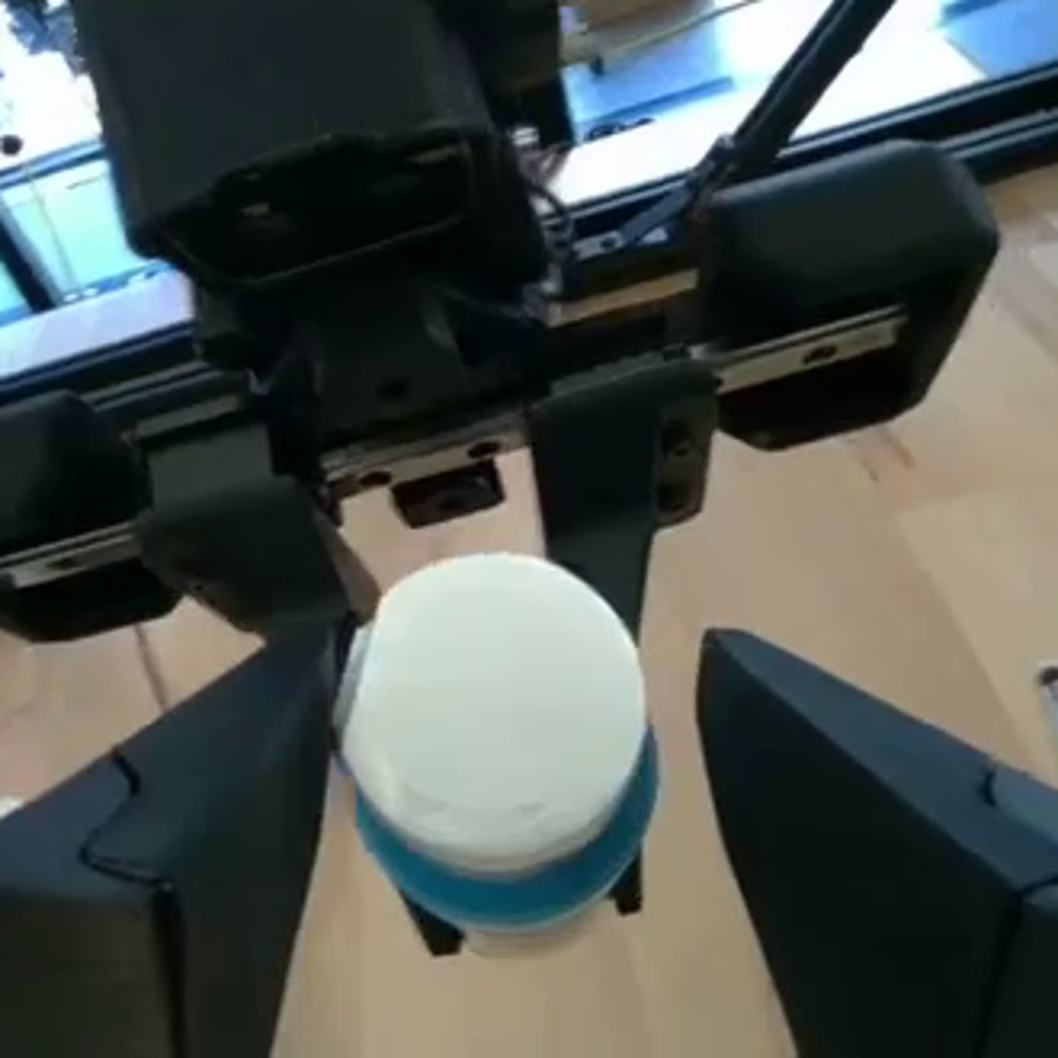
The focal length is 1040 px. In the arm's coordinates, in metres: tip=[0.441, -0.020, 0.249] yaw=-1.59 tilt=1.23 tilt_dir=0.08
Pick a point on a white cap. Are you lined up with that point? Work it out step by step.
White cap: pixel (492, 713)
Spot straight below the gripper: (513, 671)
Error right in the image ≈ 0.000 m
Error up in the image ≈ -0.016 m
Image right, in the arm's axes = (cos(yaw), sin(yaw)) = (cos(-1.59), sin(-1.59)) = (-0.019, -1.000)
Image up, in the arm's axes = (-sin(yaw), cos(yaw)) = (1.000, -0.019)
Move = error right · image right + error up · image up = 0.000 · (-0.019, -1.000) + (-0.016) · (1.000, -0.019) = (-0.016, 0.000) m
Goal = tip + move = (0.441, -0.020) + (-0.016, 0.000) = (0.425, -0.020) m
Distance to move = √((-0.016)² + 0.000²) = 0.016 m
Lined up (within 0.02 m)? 0.016 < 0.02, so yes
